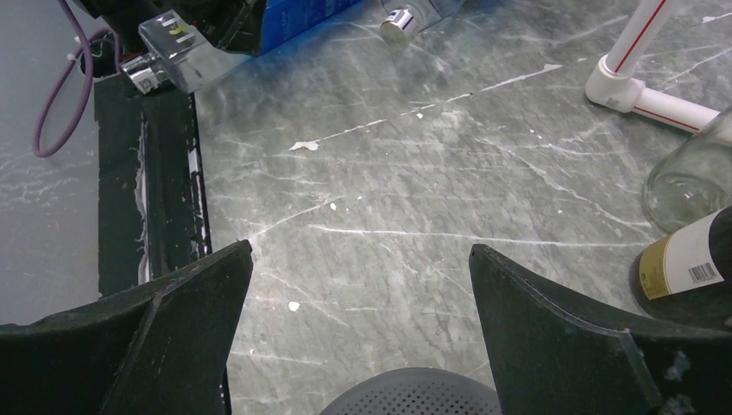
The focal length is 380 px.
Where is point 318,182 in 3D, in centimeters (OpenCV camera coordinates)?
(-5.8, -2.5, 40.4)

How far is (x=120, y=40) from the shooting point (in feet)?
1.586

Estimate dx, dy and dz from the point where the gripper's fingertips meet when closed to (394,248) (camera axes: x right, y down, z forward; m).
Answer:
(0.027, 0.023, 0.218)

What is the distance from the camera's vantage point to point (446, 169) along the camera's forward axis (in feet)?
1.295

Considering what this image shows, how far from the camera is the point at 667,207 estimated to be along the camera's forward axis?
1.143 feet

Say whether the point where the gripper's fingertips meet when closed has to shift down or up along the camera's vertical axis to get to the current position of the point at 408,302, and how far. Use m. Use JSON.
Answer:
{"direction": "down", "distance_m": 0.070}

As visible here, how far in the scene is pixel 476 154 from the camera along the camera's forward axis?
398mm

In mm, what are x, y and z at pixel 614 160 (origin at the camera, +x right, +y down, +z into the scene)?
(246, -46, 379)

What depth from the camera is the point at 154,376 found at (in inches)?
3.36

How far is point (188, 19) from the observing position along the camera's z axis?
33.9 cm

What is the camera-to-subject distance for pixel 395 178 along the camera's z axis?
397mm

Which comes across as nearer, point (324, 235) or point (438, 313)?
point (438, 313)

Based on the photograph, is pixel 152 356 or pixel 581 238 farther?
pixel 581 238

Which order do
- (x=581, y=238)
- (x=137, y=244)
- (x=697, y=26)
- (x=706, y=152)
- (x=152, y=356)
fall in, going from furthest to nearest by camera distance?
(x=697, y=26) → (x=137, y=244) → (x=581, y=238) → (x=706, y=152) → (x=152, y=356)

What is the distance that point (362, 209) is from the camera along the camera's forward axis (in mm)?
387

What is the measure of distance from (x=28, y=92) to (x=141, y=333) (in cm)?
61.5

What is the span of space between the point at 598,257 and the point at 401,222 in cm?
18.5

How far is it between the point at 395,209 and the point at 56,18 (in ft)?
1.943

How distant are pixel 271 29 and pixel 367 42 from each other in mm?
119

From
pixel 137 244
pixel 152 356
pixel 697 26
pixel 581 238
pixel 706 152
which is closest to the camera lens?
pixel 152 356

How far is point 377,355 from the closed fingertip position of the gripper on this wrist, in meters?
0.215

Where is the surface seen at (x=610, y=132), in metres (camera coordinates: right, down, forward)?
(0.250, -0.077, 0.391)

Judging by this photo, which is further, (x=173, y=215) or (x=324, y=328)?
(x=173, y=215)

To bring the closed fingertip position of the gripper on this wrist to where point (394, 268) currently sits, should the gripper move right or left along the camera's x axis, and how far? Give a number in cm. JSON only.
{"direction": "right", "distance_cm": 2.6}

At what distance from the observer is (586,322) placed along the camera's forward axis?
0.071 m

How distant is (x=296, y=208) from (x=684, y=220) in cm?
37.2

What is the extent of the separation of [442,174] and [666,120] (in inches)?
9.10
